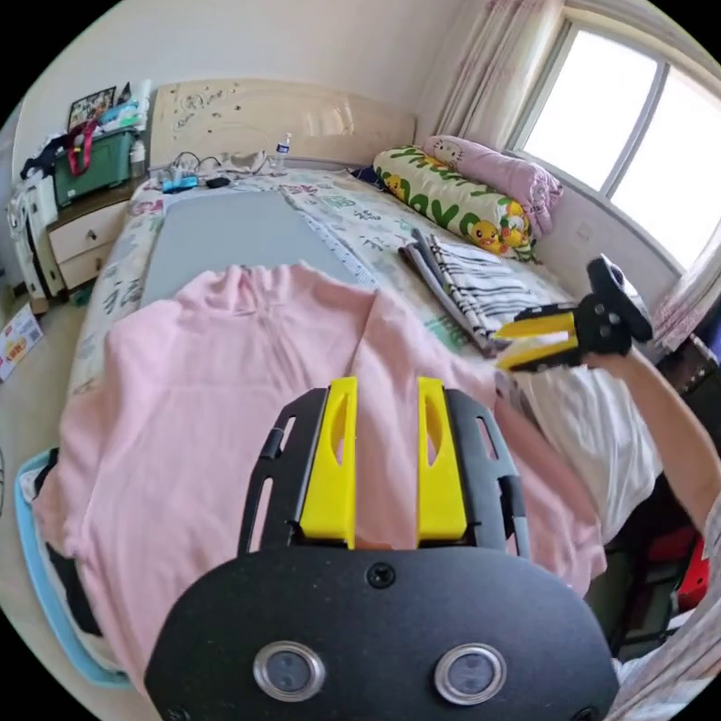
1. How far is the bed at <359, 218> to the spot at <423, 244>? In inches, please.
Straight line: 15.8 in.
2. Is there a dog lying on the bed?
No, there is no dog on the bed.
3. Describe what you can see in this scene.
A pink hooded top is spread out on a bed in a bedroom, with folded striped fabric and white cloth to its right. Rolled-up bedding rests near the window, and a nightstand with a green bin on it stands to the left. A black gripper with yellow fingers is in the foreground, and a second similar one is on the right by a person's arm.
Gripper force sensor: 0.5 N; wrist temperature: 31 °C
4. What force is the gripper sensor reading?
The gripper force sensor reads 0.5 N.
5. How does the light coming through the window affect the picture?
The window panes are so bright that they look almost pure white, with no outdoor detail visible.
